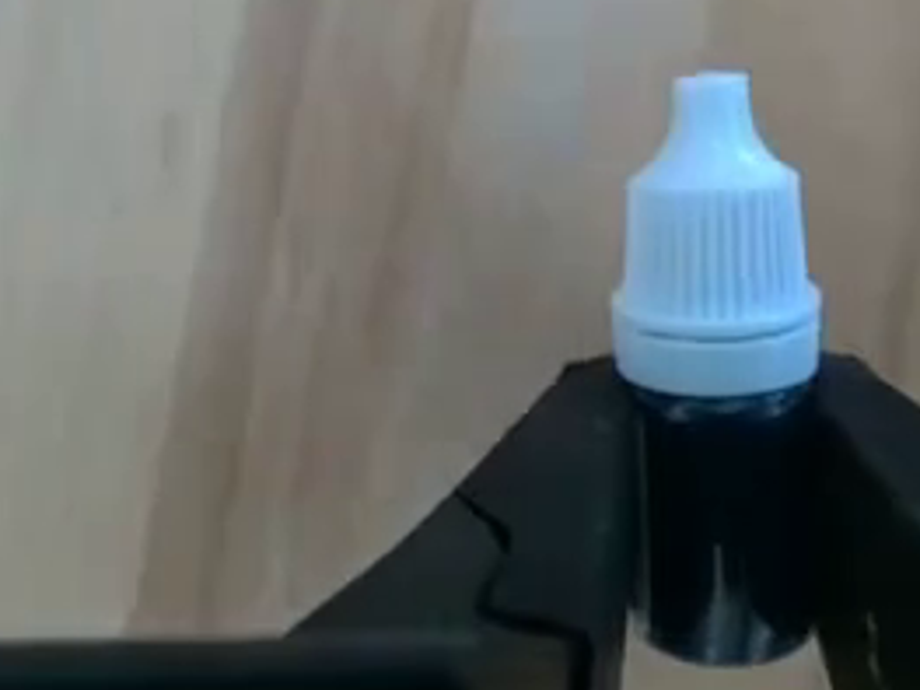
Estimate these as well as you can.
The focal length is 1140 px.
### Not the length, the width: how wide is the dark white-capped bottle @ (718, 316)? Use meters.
0.016 meters

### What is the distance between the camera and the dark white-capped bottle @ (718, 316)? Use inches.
3.6 inches

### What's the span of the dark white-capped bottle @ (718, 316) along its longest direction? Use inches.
1.9 inches

